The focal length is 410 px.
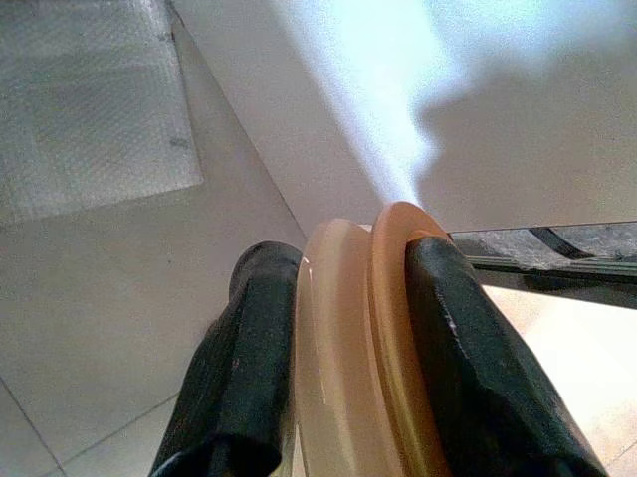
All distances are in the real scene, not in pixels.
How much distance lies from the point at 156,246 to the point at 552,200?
0.56 metres

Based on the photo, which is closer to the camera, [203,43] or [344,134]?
[344,134]

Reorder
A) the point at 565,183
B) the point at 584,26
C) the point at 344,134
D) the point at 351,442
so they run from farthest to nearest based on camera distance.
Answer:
the point at 344,134 > the point at 565,183 > the point at 584,26 > the point at 351,442

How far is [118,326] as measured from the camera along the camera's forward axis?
1.983 ft

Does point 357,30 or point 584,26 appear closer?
point 584,26

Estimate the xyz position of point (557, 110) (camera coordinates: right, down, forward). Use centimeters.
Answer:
(8.8, -4.8, 14.8)

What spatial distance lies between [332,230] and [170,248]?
571 mm

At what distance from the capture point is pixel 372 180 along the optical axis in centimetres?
34.1

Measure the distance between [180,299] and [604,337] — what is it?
85.6 cm

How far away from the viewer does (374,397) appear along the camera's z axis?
0.07 meters

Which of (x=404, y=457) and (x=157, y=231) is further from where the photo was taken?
(x=157, y=231)

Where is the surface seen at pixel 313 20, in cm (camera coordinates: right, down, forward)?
(-0.7, -16.1, 29.3)

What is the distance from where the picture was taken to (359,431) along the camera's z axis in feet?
0.20

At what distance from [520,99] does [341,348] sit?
5.54 inches

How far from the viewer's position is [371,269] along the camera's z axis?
0.08 m

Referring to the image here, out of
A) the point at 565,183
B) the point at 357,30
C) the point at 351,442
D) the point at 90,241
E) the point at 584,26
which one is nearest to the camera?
the point at 351,442

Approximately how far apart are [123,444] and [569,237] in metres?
0.67

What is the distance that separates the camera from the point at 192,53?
0.61 metres

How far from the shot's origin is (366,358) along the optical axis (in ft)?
0.23

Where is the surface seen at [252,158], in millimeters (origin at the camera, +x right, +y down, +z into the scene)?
(-111, -128, 639)

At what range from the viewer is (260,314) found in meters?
0.07

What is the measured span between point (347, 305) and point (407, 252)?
22 millimetres

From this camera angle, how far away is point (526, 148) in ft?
0.56
